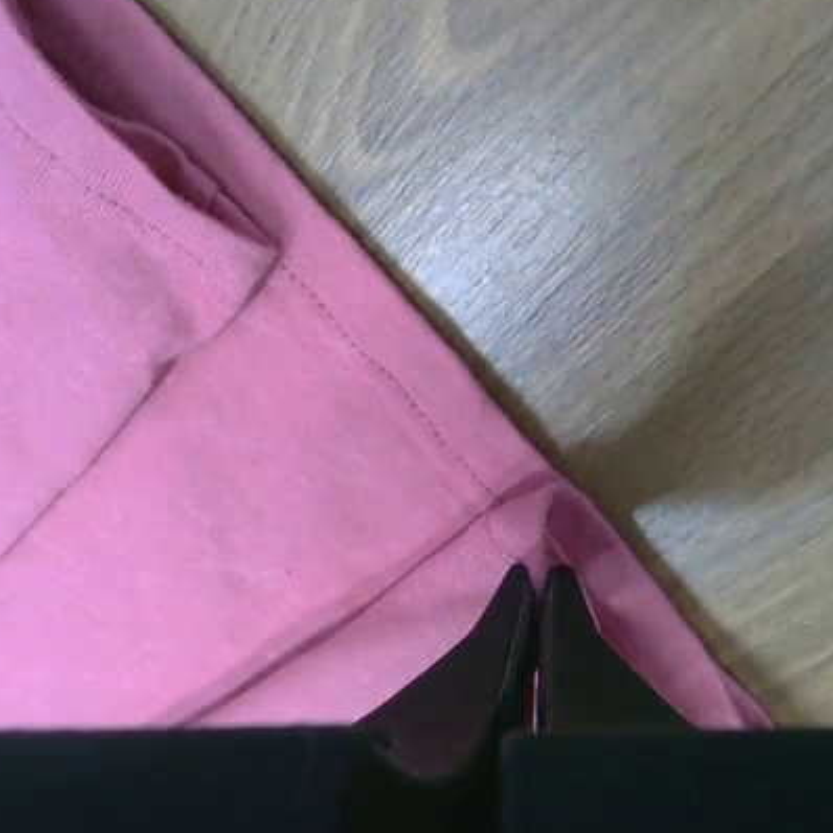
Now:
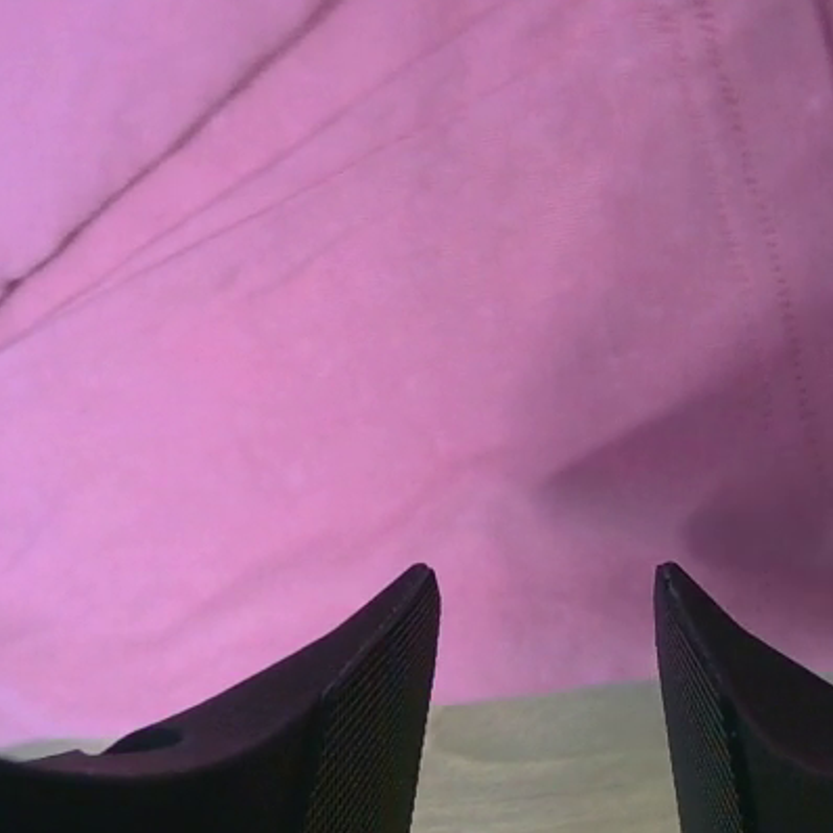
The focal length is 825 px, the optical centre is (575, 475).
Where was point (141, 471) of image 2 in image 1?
hidden
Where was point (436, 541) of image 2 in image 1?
hidden
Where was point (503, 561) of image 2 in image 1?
hidden
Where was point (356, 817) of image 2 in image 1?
on the gripper
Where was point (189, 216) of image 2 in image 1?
[33, 602]
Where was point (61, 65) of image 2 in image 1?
out of view
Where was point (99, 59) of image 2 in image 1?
out of view
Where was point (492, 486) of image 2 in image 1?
hidden
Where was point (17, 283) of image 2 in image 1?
out of view
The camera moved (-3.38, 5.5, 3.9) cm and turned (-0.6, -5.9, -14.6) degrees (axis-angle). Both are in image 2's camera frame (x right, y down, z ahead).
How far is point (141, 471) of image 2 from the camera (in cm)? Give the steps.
In image 1: hidden, so can't triangulate
Depth ≈ 23.4 cm
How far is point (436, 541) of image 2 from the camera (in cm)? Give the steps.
In image 1: hidden, so can't triangulate
Depth ≈ 19.4 cm
